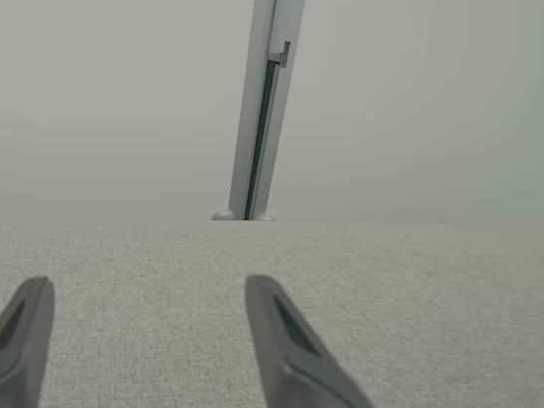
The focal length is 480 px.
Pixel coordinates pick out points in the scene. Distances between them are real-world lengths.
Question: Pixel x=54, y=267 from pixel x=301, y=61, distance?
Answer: The straight-line distance between pixel x=54, y=267 and pixel x=301, y=61 is 0.518 meters.

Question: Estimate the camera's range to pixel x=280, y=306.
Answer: Looking through the camera, pixel x=280, y=306 is about 0.094 meters away.

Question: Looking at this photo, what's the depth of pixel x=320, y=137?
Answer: In camera coordinates, pixel x=320, y=137 has a depth of 0.801 meters.

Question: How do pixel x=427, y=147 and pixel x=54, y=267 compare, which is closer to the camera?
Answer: In the depth comparison of pixel x=427, y=147 and pixel x=54, y=267, the closer one is pixel x=54, y=267.

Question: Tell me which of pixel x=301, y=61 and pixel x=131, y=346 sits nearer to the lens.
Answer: Of pixel x=131, y=346 and pixel x=301, y=61, the one nearer the lens is pixel x=131, y=346.

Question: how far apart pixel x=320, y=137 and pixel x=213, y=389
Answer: The actual distance between pixel x=320, y=137 and pixel x=213, y=389 is close to 0.597 meters.

